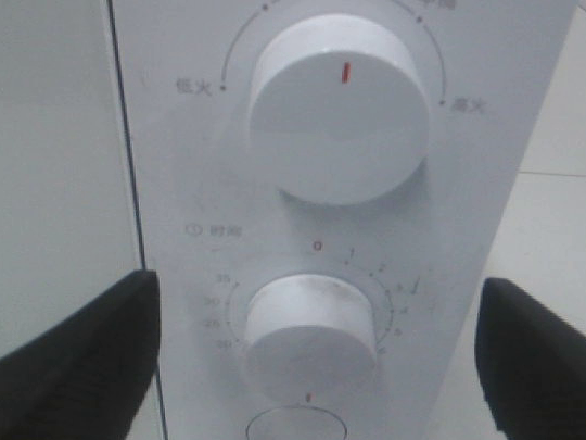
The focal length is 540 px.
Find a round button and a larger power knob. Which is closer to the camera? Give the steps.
Round button: at (298, 431), depth ≈ 19.2 cm
Larger power knob: at (338, 111), depth ≈ 10.5 cm
Compare the depths: 10.5 < 19.2
Closer: larger power knob
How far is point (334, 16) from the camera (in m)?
0.110
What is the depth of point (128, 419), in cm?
10.2
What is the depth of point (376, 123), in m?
0.106
